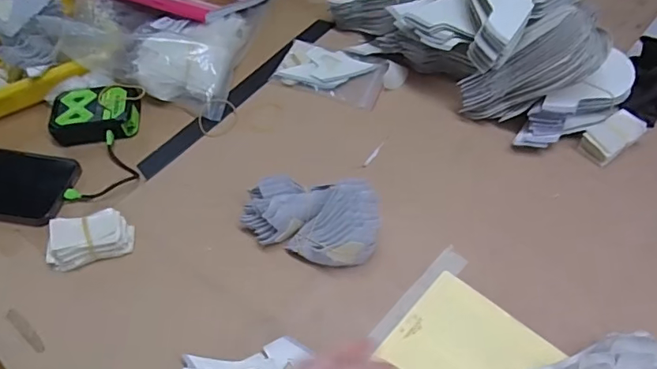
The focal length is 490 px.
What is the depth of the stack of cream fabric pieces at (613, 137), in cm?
50.9
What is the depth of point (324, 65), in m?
0.593
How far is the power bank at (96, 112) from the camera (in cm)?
56.3
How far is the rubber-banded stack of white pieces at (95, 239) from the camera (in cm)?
46.4
